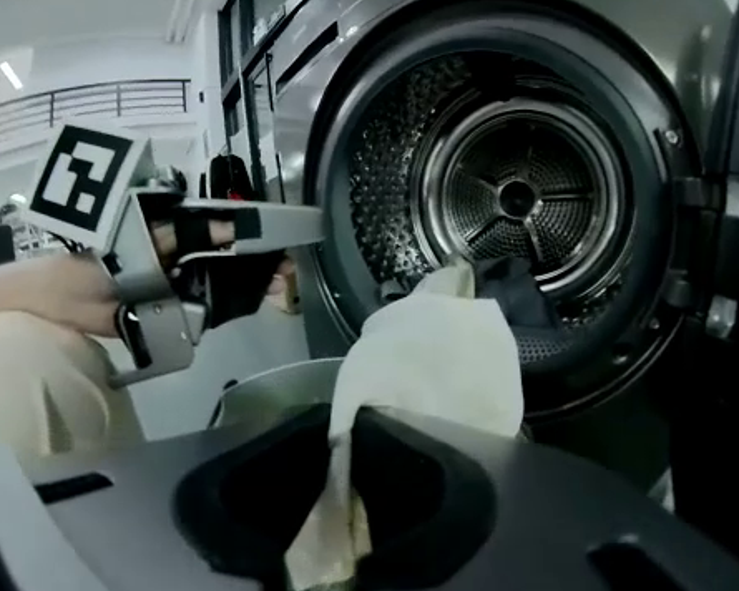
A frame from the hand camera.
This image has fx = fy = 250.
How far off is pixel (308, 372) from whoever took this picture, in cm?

~33.6 centimetres

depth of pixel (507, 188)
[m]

~0.580 metres

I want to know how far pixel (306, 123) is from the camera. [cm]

~31.2 centimetres

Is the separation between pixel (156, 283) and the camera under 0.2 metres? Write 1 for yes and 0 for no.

1

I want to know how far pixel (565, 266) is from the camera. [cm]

~54.1 centimetres

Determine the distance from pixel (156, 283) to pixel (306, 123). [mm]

~325 millimetres

